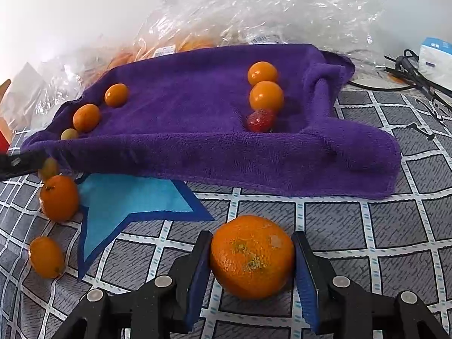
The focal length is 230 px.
If a robot cleared objects in order of distance from the camera, farthest first, would the small red fruit located at column 261, row 121 be cleared before the large orange located at column 250, row 252? -> yes
Judging sizes from this photo as if everything were the same distance away, would you underestimate or overestimate the size of the small red fruit located at column 261, row 121 relative to the large orange located at column 250, row 252? -> underestimate
If y coordinates were measured upward from the bottom edge of the photo, which of the small red fruit located at column 261, row 121 or the large orange located at column 250, row 252 would have the larger y? -> the small red fruit
